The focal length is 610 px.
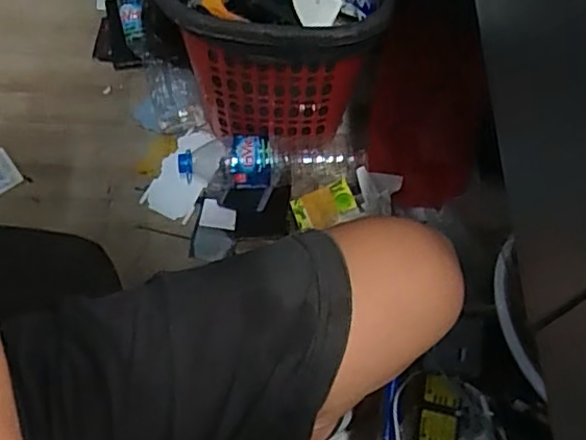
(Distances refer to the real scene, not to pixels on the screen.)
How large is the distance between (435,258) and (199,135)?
68.8 centimetres

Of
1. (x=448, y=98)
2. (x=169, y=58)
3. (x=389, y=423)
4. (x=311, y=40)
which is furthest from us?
(x=169, y=58)

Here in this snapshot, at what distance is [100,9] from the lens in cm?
117.0

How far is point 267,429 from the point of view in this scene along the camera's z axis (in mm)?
426

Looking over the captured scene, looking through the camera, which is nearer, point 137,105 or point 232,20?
point 232,20

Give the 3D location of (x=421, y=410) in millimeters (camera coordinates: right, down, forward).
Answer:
(146, 216, 694)

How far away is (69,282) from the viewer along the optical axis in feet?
1.567

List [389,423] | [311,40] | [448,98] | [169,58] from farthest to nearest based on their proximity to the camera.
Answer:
[169,58]
[448,98]
[311,40]
[389,423]

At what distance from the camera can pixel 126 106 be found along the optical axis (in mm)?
1091

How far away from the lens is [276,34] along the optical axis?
2.388 ft

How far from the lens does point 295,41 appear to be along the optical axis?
2.396ft

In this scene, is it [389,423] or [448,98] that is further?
[448,98]

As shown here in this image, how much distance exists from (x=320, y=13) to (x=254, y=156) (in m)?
0.260

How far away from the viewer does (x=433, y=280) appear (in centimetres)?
45.8

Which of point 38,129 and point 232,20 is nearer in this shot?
point 232,20

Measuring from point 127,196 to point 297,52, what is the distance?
42.8cm

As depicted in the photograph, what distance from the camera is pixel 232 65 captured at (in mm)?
804

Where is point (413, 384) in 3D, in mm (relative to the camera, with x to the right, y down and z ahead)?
(136, 185, 690)

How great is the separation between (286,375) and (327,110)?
0.575 metres

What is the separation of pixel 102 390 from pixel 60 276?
11.8 centimetres

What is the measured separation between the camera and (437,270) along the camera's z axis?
0.461 meters

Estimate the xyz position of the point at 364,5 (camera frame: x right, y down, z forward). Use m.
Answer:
(0.096, -0.287, 0.819)

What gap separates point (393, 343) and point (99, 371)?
20.8 cm
